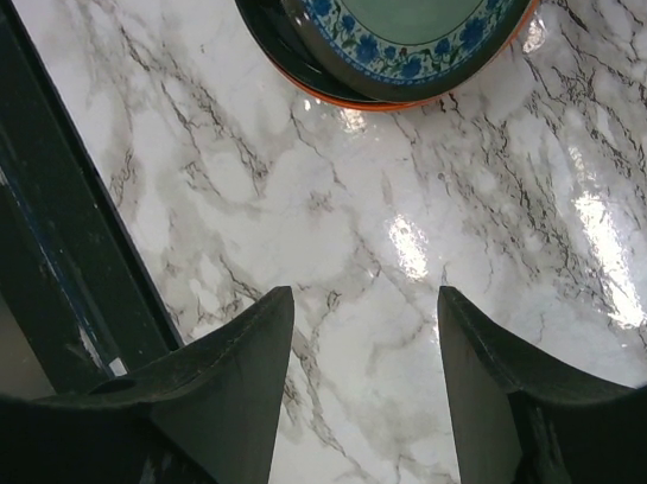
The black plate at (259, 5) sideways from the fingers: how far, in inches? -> Taken left-right from the claw, the black plate at (259, 5) is located 2.0 inches left.
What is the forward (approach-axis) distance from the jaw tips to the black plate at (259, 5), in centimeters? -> Counting only the direction the gripper points, the black plate at (259, 5) is ahead of the jaw tips by 14.4 centimeters.
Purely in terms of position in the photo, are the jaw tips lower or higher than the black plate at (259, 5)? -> The jaw tips are lower in the photo.
